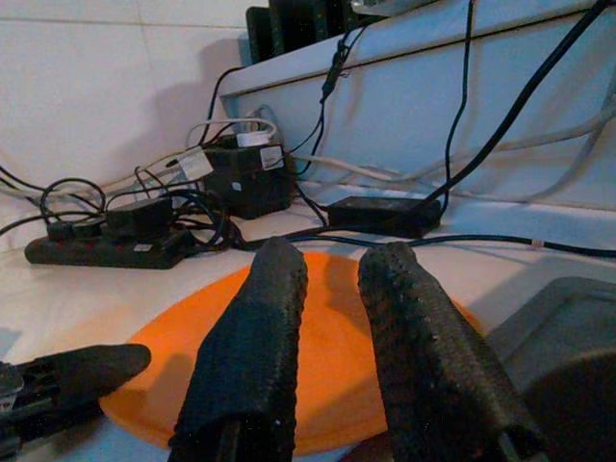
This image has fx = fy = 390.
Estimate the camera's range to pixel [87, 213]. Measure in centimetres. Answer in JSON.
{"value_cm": 57.8}
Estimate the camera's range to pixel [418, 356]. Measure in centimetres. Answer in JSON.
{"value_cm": 6.4}
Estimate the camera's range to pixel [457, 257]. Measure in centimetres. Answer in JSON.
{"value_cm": 35.9}
